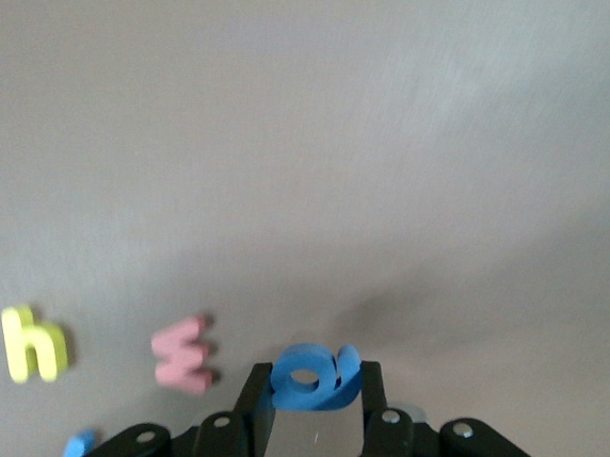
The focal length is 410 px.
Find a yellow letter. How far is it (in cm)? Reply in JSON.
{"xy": [36, 345], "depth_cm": 19.4}
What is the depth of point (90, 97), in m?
0.190
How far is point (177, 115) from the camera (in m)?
0.189
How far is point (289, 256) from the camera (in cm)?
19.3
